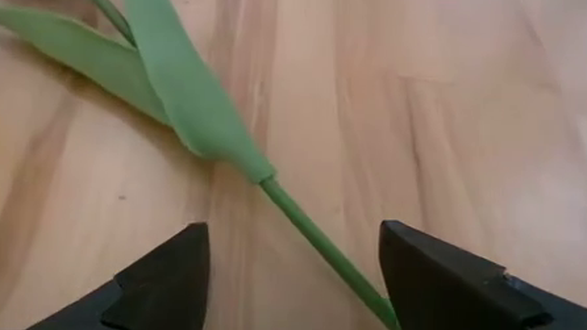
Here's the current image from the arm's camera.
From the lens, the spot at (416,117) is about 0.157 m away.
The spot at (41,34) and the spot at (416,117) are 0.129 m apart.
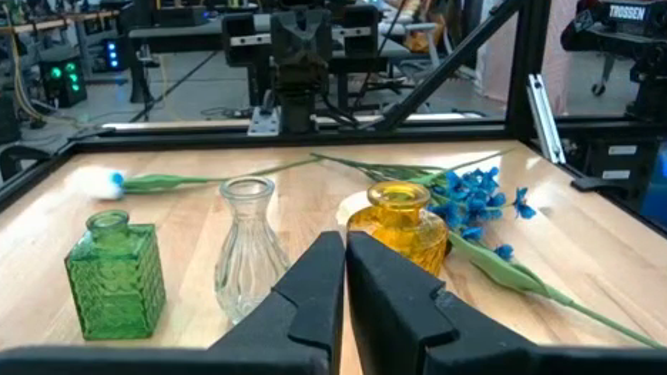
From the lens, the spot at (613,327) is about 0.346 m away.
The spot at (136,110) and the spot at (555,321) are 4.372 m apart.
